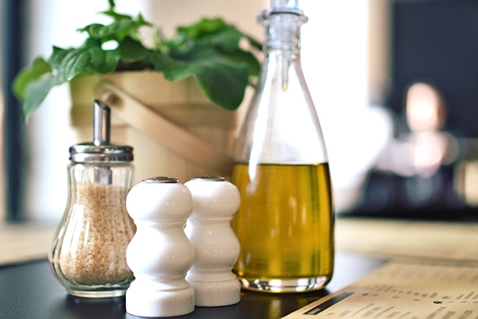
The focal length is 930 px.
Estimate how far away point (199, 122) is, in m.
0.887
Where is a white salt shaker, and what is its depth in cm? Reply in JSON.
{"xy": [213, 241], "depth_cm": 73.4}
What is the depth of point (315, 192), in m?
0.795
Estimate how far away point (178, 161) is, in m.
0.872
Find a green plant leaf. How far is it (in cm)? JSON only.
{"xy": [209, 75], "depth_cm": 83.5}
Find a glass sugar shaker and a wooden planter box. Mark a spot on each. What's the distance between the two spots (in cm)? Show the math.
Glass sugar shaker: pixel (95, 217), depth ≈ 75.7 cm
Wooden planter box: pixel (158, 123), depth ≈ 86.5 cm
Gap in the image plane ≈ 9.1 cm
Depth gap = 86.5 − 75.7 = 10.8 cm
Total distance = √(gap in the image plane² + depth gap²) = √(9.1² + 10.8²) = 14.1 cm
